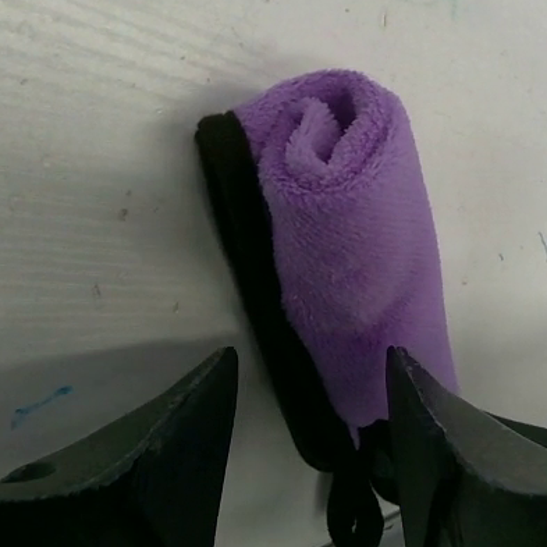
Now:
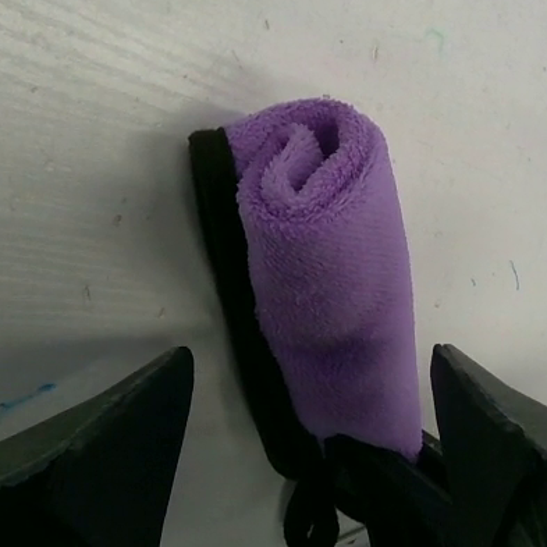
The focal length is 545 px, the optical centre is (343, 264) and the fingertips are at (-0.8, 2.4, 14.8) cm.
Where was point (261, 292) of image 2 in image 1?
[290, 277]
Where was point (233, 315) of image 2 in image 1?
[254, 306]
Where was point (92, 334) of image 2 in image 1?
[106, 334]
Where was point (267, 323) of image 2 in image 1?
[297, 311]
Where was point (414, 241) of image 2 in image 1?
[438, 213]
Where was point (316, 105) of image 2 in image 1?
[324, 76]
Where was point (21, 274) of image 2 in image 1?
[26, 277]
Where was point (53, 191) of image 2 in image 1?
[53, 187]
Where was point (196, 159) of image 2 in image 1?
[208, 145]
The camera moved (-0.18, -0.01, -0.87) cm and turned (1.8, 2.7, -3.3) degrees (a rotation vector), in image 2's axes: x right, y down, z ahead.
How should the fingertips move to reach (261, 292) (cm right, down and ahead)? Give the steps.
Same point in image 1: (290, 277)
Lens distortion: small
Corrected for the turn = (290, 277) rotated by (-1.8, -2.7, 3.3) degrees = (263, 290)
Disparity in x = 263 − 261 = 2 px, too small to triangulate
Depth by eye ≈ 15.2 cm
Right of the camera = (x − centre x) × depth / focal length = (261 − 343) × 15.2 / 545 = -2.3 cm
Down from the camera = (y − centre y) × depth / focal length = (292 − 264) × 15.2 / 545 = 0.8 cm
Offset = (right, down, depth) − fingertips = (-2.3, 0.8, 15.2) − (-0.8, 2.4, 14.8) = (-1.5, -1.6, 0.4) cm
Between the fingers? no
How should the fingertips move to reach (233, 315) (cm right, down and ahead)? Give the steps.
Same point in image 1: (254, 306)
Lens distortion: small, but the shift is too small to rely on once the turn is undone
Depth by eye ≈ 17.5 cm
Right of the camera = (x − centre x) × depth / focal length = (233 − 343) × 17.5 / 545 = -3.5 cm
Down from the camera = (y − centre y) × depth / focal length = (315 − 264) × 17.5 / 545 = 1.6 cm
Offset = (right, down, depth) − fingertips = (-3.5, 1.6, 17.5) − (-0.8, 2.4, 14.8) = (-2.7, -0.8, 2.7) cm
Between the fingers? no
